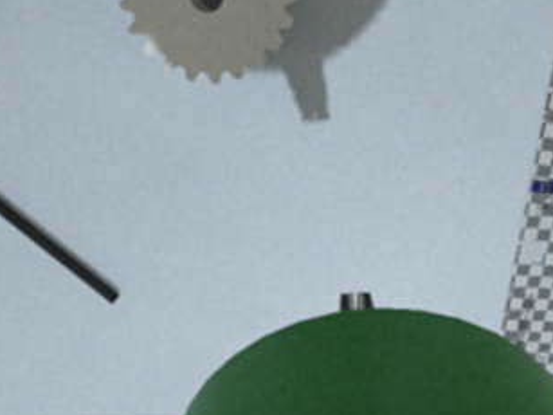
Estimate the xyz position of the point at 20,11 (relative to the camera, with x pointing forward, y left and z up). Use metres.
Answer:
(0.214, 0.091, 0.070)

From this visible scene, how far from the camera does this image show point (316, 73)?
0.707 feet

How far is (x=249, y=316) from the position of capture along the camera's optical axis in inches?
10.06

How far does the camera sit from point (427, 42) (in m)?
0.209

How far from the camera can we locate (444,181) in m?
0.228

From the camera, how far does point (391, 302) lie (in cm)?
24.9

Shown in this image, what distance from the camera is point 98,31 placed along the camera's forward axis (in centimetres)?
21.5

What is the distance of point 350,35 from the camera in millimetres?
210

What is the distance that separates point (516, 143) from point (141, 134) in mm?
144

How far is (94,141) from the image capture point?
230mm

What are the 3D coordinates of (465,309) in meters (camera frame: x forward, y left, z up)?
(0.249, -0.082, -0.044)

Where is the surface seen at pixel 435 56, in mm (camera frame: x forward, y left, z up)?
(211, -58, 55)

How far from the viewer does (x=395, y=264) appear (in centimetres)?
24.3
